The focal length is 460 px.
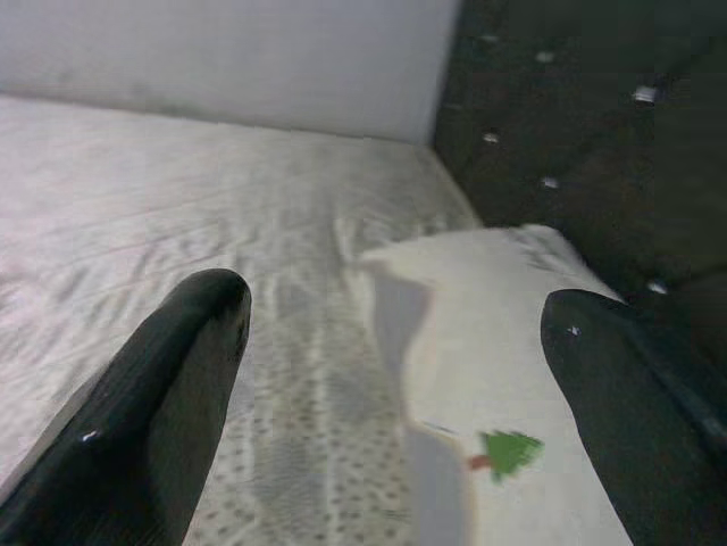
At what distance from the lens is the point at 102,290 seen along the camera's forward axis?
2.079 feet

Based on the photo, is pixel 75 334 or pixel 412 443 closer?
pixel 412 443

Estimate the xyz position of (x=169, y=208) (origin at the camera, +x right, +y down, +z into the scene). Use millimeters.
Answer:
(-364, -120, 844)

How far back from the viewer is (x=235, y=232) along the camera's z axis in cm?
81.3

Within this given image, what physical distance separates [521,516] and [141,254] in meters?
0.638

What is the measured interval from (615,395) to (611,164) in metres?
0.634

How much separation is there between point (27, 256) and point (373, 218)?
0.577 metres

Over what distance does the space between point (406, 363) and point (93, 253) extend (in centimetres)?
52.4

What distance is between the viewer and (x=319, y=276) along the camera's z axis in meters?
0.745

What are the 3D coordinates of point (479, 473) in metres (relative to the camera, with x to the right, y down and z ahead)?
(0.086, 0.154, 0.357)

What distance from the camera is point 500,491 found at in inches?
13.43

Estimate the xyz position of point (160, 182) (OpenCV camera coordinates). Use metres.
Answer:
(-0.416, -0.183, 0.922)

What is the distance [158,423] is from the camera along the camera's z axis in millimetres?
61

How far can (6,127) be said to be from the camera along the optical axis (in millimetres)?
1025

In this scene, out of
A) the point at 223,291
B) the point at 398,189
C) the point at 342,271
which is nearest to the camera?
the point at 223,291

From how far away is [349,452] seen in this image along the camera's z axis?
0.494 m

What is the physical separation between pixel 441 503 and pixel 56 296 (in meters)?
0.554

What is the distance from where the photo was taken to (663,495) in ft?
0.218

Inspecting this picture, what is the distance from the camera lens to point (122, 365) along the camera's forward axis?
6.6cm

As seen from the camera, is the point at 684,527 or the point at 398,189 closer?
the point at 684,527

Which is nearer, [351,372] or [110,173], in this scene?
[351,372]

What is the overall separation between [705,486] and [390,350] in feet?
1.537

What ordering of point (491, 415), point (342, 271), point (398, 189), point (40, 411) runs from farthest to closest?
point (398, 189) > point (342, 271) > point (40, 411) > point (491, 415)
